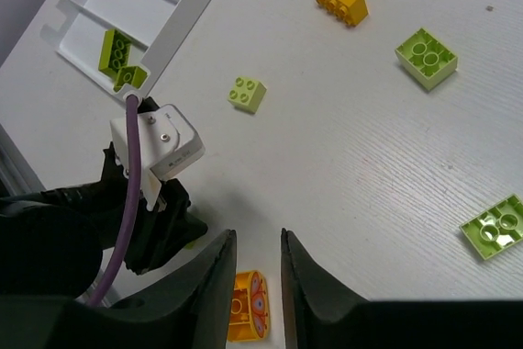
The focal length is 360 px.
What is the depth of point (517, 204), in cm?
27.1
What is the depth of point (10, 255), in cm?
17.5
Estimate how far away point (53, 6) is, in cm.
66.0
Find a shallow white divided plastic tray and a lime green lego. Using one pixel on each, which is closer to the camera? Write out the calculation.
Shallow white divided plastic tray: at (154, 6), depth ≈ 53.5 cm
Lime green lego: at (423, 55), depth ≈ 33.0 cm
Compare the depths: 33.0 < 53.5
Answer: lime green lego
